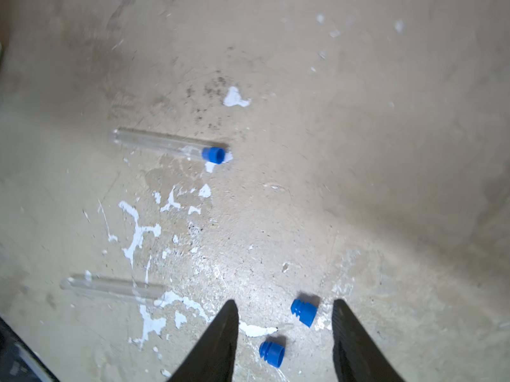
If a tracker's offset is estimated x minus true x (rightward positive), and it put the estimate on the test tube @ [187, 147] when the truth was the blue plug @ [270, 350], is the offset positive or negative? Format: JSON
Answer: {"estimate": "negative"}
Suppose the blue stopper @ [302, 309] is centered in the frame; which way should the camera turn to center the test tube instead, right or left? Format: JSON
Answer: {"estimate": "left"}
Treating the image as a 2D array with row 0 at the bottom, is the blue plug in a higher-numbered row than the test tube? Format: JSON
Answer: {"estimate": "no"}
